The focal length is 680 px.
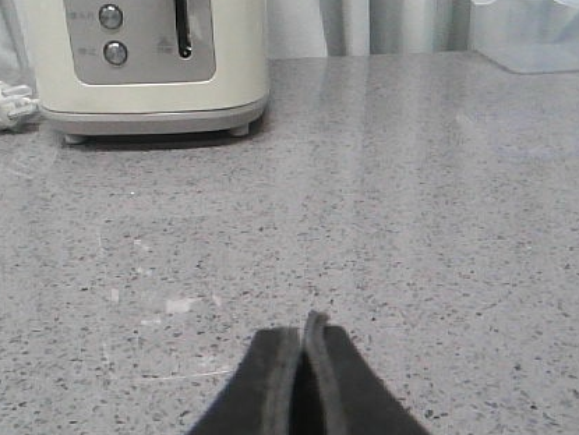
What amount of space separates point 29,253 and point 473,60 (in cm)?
46.5

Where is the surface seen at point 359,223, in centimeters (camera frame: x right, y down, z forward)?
(3.4, 0.3, 33.7)

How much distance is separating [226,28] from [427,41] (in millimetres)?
344

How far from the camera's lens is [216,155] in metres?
0.428

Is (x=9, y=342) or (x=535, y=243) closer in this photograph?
(x=9, y=342)

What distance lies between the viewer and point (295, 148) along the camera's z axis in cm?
43.5

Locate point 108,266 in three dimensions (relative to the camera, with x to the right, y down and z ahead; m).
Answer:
(-0.080, 0.022, 0.303)

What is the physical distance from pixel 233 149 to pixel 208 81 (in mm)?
46

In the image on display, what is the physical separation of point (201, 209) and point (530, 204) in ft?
0.558

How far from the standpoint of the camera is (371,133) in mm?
460

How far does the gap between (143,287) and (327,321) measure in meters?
0.082

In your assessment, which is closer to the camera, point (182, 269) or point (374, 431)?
point (374, 431)

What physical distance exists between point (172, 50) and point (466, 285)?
22.6 cm

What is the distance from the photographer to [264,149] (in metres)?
0.434

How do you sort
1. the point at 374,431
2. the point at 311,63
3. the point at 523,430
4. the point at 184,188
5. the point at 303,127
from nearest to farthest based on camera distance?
the point at 374,431
the point at 523,430
the point at 184,188
the point at 303,127
the point at 311,63

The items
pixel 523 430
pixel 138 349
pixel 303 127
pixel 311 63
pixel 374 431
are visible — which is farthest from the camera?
pixel 311 63

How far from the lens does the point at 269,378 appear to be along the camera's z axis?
99mm

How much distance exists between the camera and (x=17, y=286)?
0.290 metres

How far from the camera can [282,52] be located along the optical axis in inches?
26.25

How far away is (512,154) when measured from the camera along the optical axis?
41.9 centimetres

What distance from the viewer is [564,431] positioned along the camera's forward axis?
20.7 centimetres

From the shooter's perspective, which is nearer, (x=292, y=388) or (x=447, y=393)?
(x=292, y=388)

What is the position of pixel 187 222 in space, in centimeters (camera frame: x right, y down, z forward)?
(-5.1, 0.2, 34.2)
